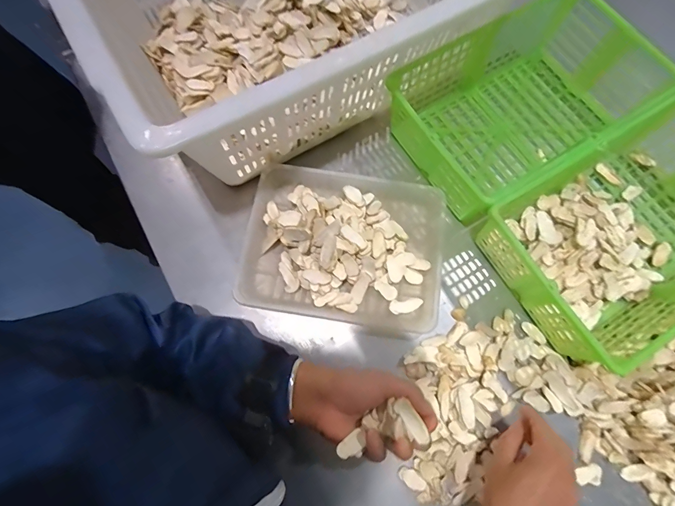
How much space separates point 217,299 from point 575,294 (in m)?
0.468

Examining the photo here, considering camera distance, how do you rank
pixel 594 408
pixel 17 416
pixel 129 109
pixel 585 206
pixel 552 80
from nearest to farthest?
pixel 17 416, pixel 129 109, pixel 594 408, pixel 585 206, pixel 552 80

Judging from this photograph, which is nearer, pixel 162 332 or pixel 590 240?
pixel 162 332

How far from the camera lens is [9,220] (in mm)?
1534

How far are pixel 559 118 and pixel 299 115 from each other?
1.379 ft

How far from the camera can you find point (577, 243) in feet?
1.449

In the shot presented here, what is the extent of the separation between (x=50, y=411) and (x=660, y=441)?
576 mm

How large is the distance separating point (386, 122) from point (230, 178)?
256 millimetres

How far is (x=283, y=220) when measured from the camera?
1.482 ft

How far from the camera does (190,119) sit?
0.311m

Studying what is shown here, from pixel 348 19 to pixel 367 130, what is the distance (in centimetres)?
18.1

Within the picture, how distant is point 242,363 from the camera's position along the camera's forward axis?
36.2 centimetres

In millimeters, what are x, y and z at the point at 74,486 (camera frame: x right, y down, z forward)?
(-129, 115, 173)

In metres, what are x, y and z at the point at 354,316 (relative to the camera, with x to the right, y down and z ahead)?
(0.022, 0.083, 0.444)

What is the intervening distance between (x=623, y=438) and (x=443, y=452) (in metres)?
0.216

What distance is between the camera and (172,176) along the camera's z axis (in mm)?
518

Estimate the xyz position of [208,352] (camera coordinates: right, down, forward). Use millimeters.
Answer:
(-132, 102, 355)

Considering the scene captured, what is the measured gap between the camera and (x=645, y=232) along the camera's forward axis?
0.471 meters

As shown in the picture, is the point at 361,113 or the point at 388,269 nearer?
the point at 388,269

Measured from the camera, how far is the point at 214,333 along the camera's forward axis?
14.66 inches

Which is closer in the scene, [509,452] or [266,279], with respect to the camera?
[509,452]

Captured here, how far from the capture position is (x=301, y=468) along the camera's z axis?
40.5 cm

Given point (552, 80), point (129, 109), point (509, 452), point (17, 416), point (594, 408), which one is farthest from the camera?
point (552, 80)
